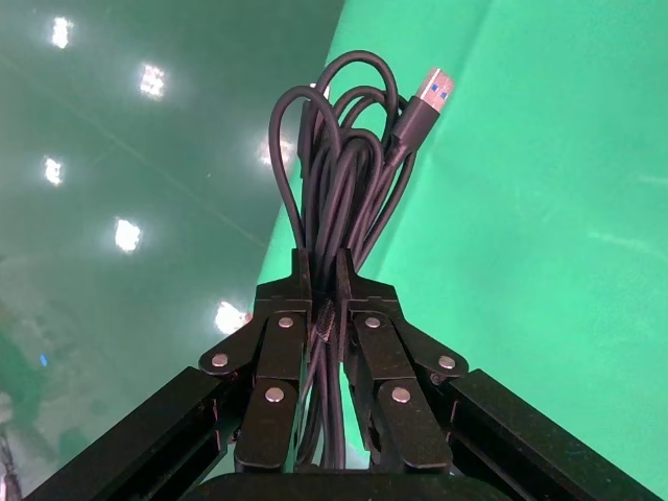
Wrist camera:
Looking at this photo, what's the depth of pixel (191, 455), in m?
Estimated at 0.089 metres.
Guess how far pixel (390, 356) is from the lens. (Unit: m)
Depth: 0.106 metres.
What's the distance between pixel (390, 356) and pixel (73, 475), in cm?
That's roughly 6.7 centimetres.
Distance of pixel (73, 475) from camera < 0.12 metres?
Yes
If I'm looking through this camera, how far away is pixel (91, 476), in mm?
71 millimetres or so.
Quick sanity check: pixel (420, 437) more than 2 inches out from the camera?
Yes
